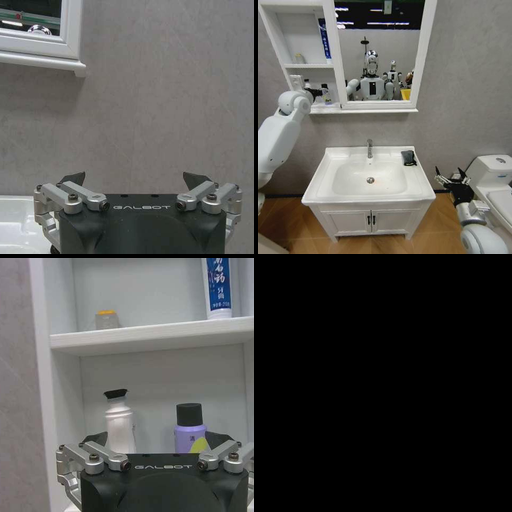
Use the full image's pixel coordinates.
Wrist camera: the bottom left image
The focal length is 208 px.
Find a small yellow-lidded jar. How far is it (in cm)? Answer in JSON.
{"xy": [106, 320], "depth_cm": 30.9}
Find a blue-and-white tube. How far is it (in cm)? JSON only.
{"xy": [219, 287], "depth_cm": 27.4}
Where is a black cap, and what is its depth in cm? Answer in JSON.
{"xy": [189, 415], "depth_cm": 26.6}
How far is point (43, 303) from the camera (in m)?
0.250
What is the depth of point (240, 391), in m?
0.331
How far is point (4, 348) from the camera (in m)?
0.360
